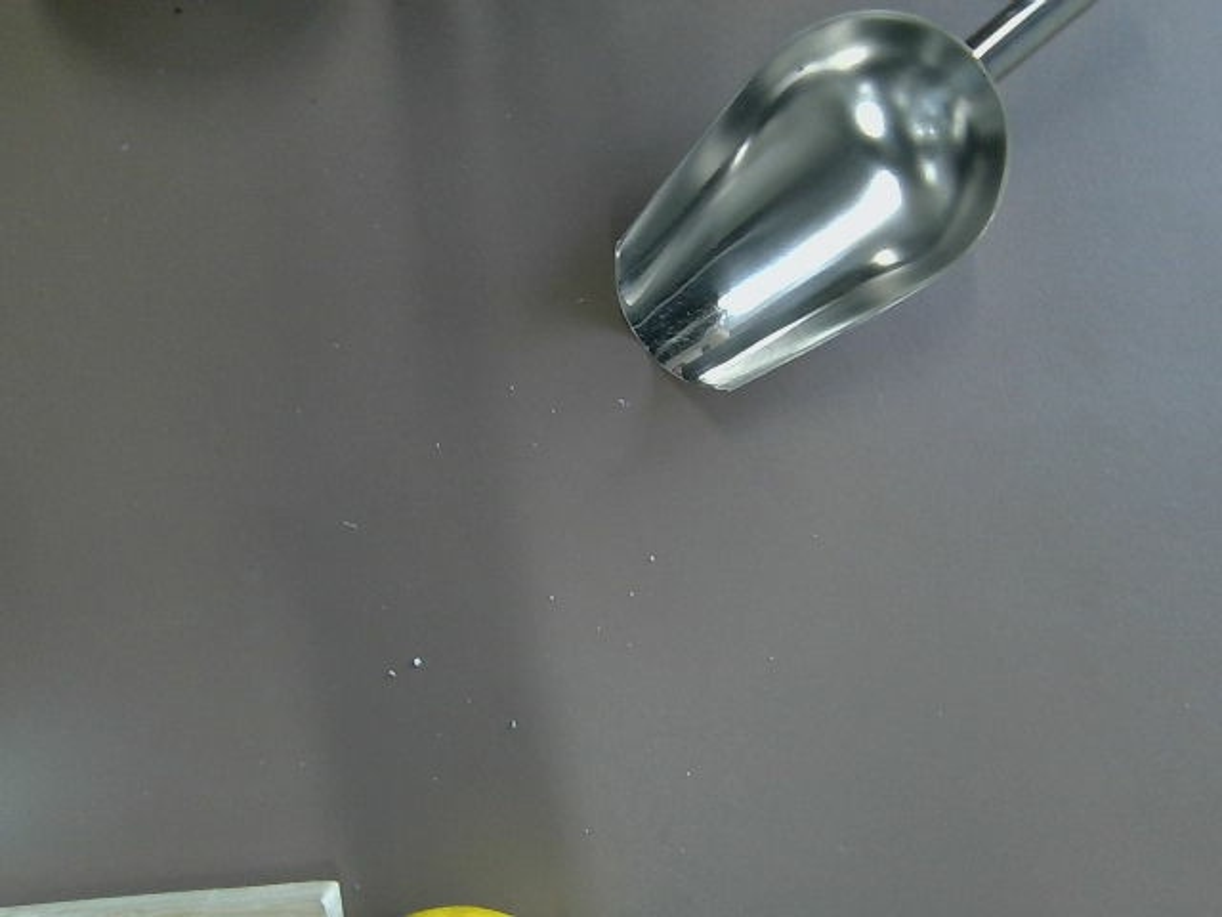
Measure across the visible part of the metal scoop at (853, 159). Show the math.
Actual size ≈ 9.5 cm
Endpoints: (762, 68), (954, 260)
Apparent size = √((954 − 762)² + (260 − 68)²) = 272 px
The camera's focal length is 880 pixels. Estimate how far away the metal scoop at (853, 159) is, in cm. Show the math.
Distance = focal length × actual size / apparent size = 880 × 9.5 / 272 = 30.7 cm
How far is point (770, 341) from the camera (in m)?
0.33
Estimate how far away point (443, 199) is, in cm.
34.8
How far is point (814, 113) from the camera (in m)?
0.32
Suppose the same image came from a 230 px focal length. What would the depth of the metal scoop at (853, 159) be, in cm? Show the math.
Distance = focal length × actual size / apparent size = 230 × 9.5 / 272 = 8.0 cm
